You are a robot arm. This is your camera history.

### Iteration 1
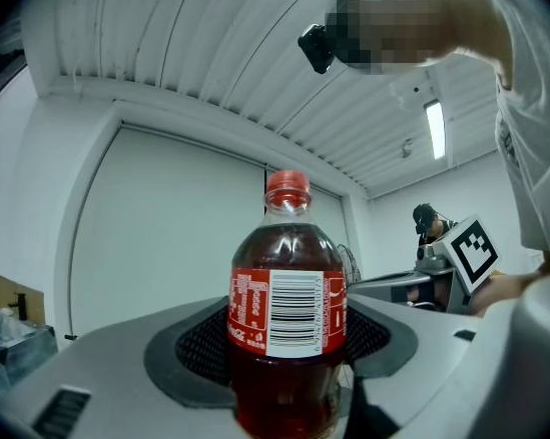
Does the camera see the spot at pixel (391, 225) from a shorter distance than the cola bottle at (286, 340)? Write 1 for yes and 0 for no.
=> 0
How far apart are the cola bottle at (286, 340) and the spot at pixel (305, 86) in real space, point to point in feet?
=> 5.8
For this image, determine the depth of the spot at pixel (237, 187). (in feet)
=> 5.1
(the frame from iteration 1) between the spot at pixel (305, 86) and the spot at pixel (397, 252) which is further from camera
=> spot at pixel (397, 252)
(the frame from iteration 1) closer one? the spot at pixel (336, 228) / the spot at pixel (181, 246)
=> spot at pixel (181, 246)

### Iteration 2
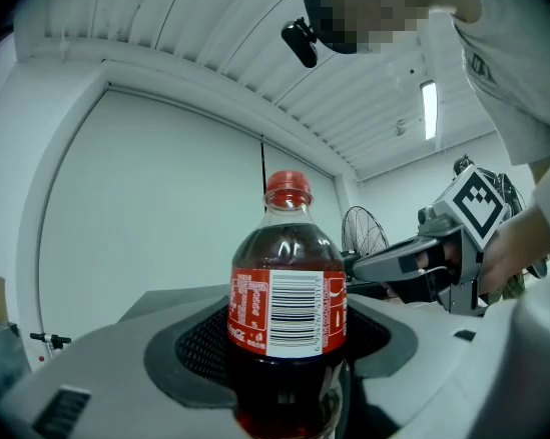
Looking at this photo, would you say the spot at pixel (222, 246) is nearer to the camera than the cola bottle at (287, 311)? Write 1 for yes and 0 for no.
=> 0
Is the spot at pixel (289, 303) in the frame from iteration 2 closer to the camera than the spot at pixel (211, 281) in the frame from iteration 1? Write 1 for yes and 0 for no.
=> 1
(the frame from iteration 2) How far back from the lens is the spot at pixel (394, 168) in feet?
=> 8.6
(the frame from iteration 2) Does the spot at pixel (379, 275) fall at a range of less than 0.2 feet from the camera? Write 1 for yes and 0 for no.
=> 0
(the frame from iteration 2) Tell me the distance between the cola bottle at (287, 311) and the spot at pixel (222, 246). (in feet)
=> 3.6
